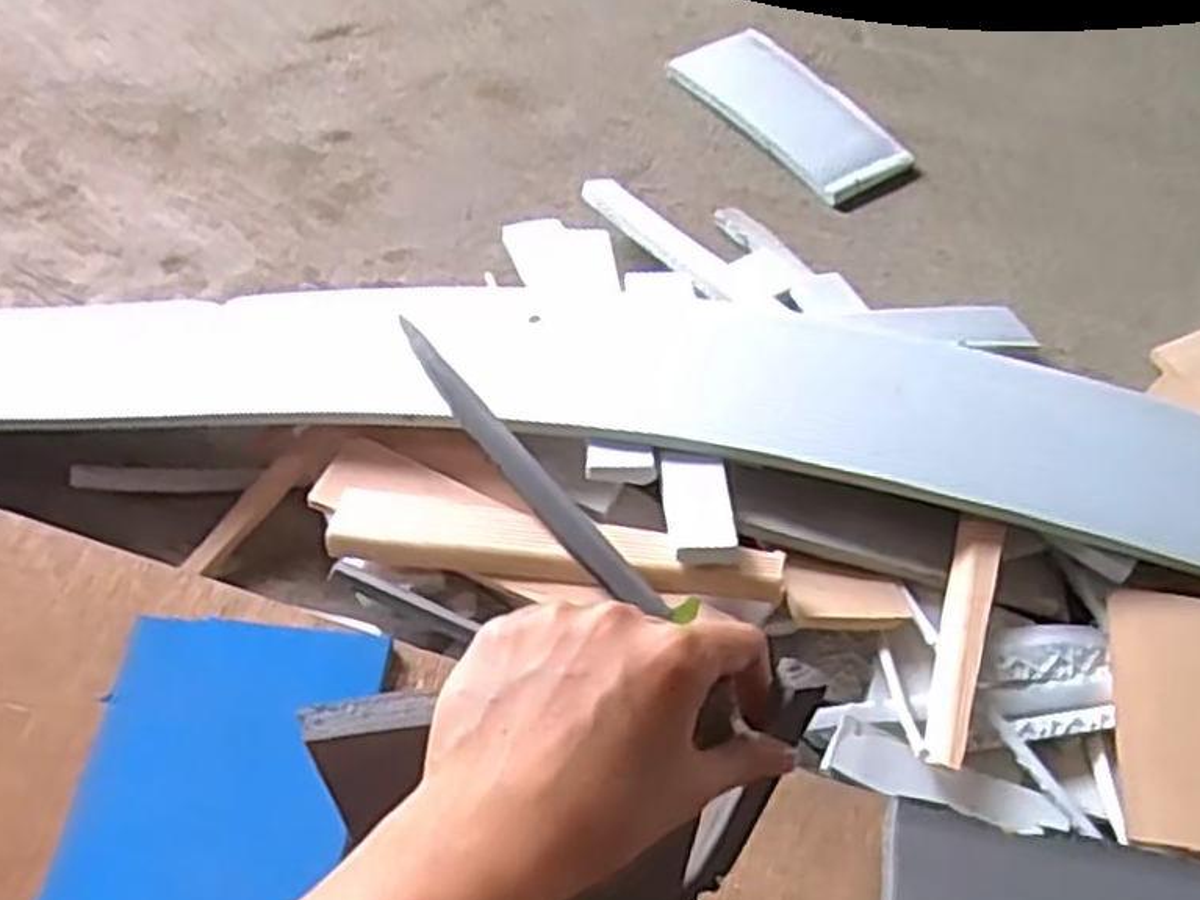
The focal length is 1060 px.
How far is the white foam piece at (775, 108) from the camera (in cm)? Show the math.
Edges: (703, 45), (880, 186)
True size ≈ 22.5 cm
Apparent size = √((880 − 703)² + (186 − 45)²) = 226 px
Distance from the camera = focal length × true size / apparent size = 1060 × 22.5 / 226 = 105.5 cm
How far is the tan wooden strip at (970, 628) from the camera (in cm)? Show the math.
Edges: (984, 520), (937, 765)
True size ≈ 15.9 cm
Apparent size = √((984 − 937)² + (765 − 520)²) = 249 px
Distance from the camera = focal length × true size / apparent size = 1060 × 15.9 / 249 = 67.7 cm
